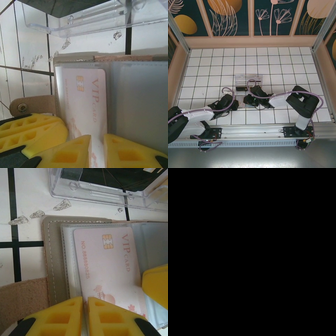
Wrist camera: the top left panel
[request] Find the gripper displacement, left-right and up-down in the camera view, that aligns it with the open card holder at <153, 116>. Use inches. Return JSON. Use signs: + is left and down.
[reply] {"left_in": -1.0, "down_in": -1.1}
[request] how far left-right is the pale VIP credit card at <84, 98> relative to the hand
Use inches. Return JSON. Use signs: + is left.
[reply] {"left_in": 0.4}
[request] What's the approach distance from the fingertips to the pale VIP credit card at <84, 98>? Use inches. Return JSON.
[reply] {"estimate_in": 0.9}
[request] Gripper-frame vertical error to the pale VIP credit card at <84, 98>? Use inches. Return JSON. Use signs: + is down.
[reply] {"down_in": -0.8}
